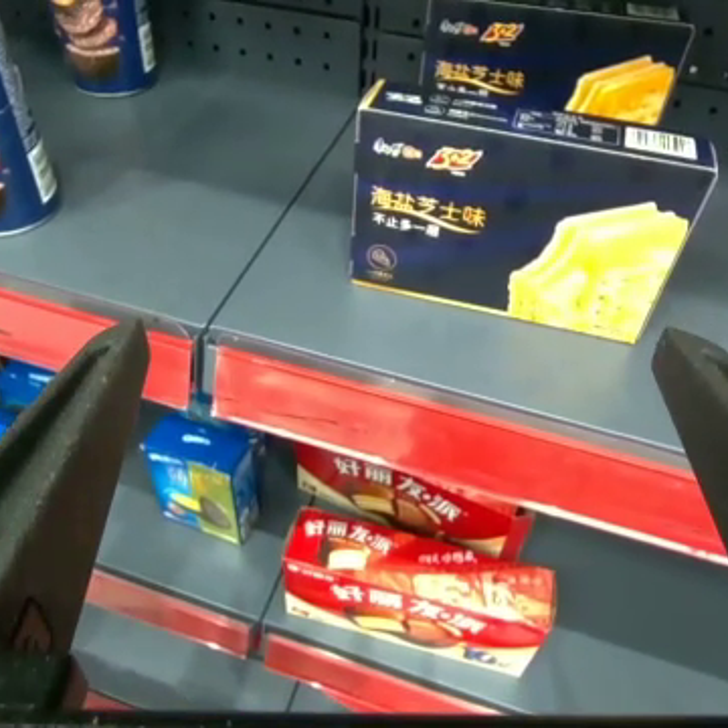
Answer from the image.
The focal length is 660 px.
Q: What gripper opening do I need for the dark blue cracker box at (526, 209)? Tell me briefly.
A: Best guess: 10.8 cm.
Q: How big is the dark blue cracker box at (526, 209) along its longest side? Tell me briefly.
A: I make the dark blue cracker box at (526, 209) about 16.8 cm.
